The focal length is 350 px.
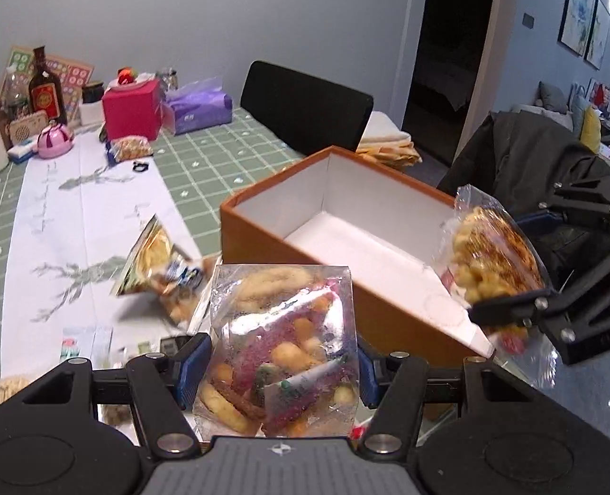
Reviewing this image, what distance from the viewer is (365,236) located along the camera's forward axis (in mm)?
518

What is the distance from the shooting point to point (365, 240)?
510mm

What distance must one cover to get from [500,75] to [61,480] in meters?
2.504

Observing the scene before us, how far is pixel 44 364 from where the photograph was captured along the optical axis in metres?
0.293

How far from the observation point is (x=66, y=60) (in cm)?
69.4

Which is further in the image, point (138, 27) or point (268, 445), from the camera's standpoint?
point (138, 27)

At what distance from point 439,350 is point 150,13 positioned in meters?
1.021

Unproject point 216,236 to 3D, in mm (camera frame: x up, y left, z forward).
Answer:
(16, 124, 486)

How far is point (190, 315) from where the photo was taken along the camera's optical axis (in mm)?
367

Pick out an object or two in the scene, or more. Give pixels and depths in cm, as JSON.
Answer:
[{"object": "pink box", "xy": [132, 111], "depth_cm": 65.0}, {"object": "dark bottle", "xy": [46, 92], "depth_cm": 68.1}, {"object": "orange box", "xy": [374, 314], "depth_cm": 28.9}, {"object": "dark doorway", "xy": [450, 35], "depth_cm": 254.0}, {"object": "opened yellow snack bag", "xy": [156, 262], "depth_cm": 35.4}, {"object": "purple tissue pack", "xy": [198, 108], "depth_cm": 72.6}]

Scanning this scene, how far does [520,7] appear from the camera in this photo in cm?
153.1

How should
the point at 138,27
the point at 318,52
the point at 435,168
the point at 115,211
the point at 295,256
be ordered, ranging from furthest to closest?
the point at 435,168
the point at 318,52
the point at 138,27
the point at 115,211
the point at 295,256

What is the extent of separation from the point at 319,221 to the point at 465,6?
303.4 centimetres

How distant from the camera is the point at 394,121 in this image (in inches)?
59.49

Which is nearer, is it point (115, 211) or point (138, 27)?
point (115, 211)

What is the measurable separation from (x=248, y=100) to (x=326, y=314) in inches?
35.21

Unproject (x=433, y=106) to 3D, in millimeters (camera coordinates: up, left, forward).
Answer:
(1418, -1309, 3207)

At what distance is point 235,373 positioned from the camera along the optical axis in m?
0.126
